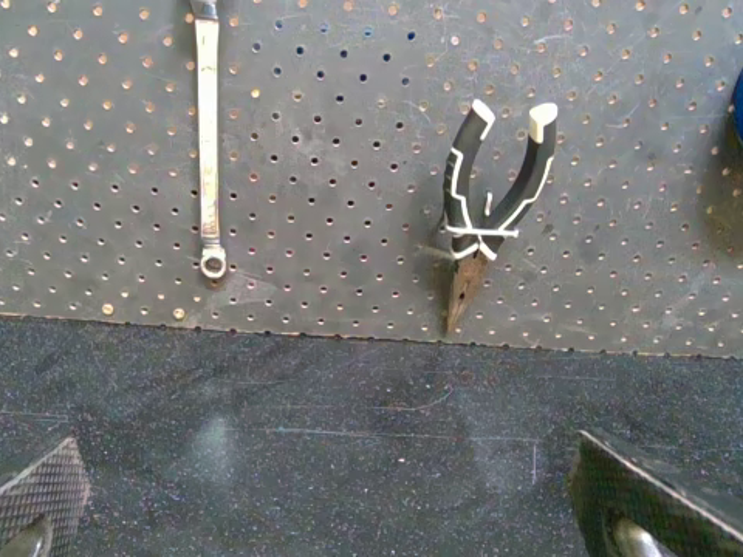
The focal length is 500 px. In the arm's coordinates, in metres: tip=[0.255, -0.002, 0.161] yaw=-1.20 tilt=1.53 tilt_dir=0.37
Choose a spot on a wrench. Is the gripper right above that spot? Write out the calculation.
Wrench: at (209, 140)
Going straight down, the gripper lands: below the image
Error right in the image ≈ -0.081 m
Error up in the image ≈ 0.244 m
Image right, in the arm's axes = (cos(yaw), sin(yaw)) = (cos(-1.20), sin(-1.20)) = (0.362, -0.932)
Image up, in the arm's axes = (-sin(yaw), cos(yaw)) = (0.932, 0.362)
Move = error right · image right + error up · image up = -0.081 · (0.362, -0.932) + 0.244 · (0.932, 0.362) = (0.198, 0.164) m
Target = tip + move = (0.255, -0.002) + (0.198, 0.164) = (0.453, 0.162) m
Length of the move = √(0.198² + 0.164²) = 0.257 m
Lined up (within 0.02 m)? 0.257 ≥ 0.02, so no
